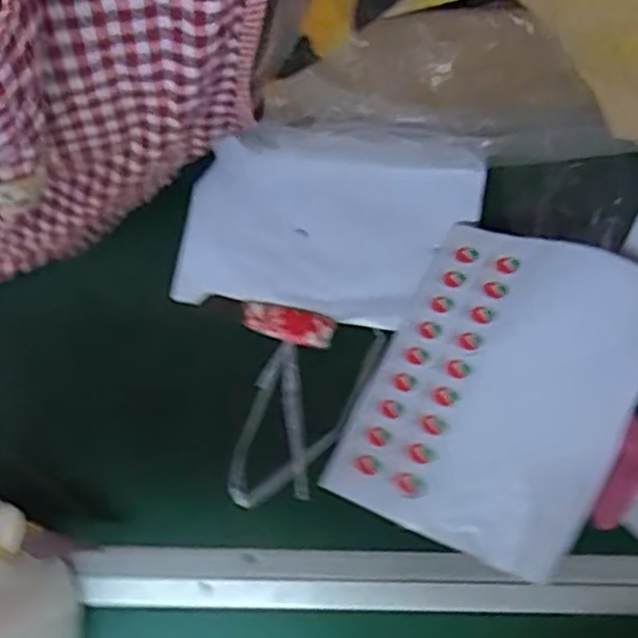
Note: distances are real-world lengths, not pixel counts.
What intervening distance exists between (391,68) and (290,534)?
0.343 metres

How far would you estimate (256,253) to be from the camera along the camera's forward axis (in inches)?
23.76

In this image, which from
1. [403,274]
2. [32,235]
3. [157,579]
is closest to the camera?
[32,235]

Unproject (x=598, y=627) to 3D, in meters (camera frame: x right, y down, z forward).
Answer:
(0.196, 0.217, 0.524)

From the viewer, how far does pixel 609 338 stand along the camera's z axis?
1.770 ft

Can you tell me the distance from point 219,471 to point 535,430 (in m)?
0.230

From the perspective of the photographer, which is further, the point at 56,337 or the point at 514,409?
the point at 56,337

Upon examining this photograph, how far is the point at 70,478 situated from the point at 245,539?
15.5cm

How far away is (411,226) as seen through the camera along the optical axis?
0.609 metres

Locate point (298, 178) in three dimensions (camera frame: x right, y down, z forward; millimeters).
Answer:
(-17, -112, 610)

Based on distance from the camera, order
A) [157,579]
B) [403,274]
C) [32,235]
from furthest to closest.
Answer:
[403,274] → [157,579] → [32,235]

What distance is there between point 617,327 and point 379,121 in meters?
0.230

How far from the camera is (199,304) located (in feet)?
1.948

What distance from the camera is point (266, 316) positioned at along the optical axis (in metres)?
0.580

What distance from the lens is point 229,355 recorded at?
579 mm

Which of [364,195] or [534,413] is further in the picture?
[364,195]

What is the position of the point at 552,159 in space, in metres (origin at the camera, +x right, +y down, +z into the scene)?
(0.182, -0.125, 0.608)

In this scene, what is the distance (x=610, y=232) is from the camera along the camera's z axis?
2.020ft

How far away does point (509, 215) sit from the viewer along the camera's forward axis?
2.006 ft

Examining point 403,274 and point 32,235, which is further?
point 403,274

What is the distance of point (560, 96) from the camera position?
22.24 inches

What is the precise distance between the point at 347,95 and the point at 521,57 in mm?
127

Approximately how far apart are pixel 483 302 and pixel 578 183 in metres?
0.148
